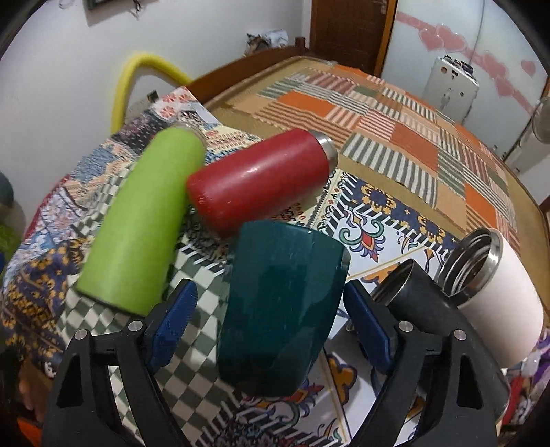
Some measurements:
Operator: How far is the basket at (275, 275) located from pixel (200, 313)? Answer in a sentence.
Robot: I don't see any basket in this image.
Operator: Depth estimate for the lime-green bottle, please. Tell me briefly.
Robot: About 124mm from the camera.
Operator: Range to the teal cup? Tell me briefly.
Robot: Roughly 88mm from the viewpoint.
Operator: Pick the farther one: the striped bedspread at (395, 113) or pixel (255, 196). Tell me briefly.
Robot: Looks like the striped bedspread at (395, 113).
